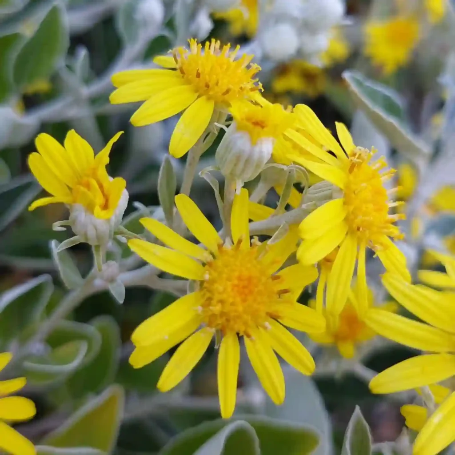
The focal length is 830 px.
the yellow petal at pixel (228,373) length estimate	1.0 centimetres
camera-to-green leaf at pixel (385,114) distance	14.0 centimetres
